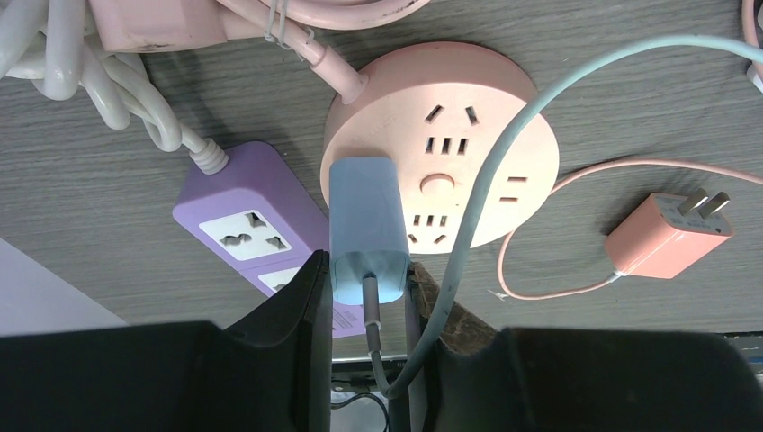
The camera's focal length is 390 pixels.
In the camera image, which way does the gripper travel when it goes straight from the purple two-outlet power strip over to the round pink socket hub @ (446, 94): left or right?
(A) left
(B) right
B
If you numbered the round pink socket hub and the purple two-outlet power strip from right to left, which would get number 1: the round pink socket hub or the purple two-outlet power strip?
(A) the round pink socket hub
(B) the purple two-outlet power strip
A
